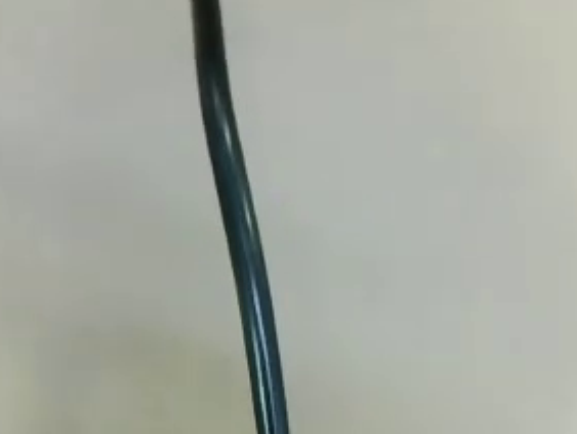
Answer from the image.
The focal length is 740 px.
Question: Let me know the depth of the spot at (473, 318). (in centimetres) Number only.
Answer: 31.0

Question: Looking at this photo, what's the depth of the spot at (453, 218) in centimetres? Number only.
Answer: 30.6

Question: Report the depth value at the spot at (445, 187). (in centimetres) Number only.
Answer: 30.4

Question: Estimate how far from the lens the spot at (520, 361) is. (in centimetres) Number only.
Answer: 31.5

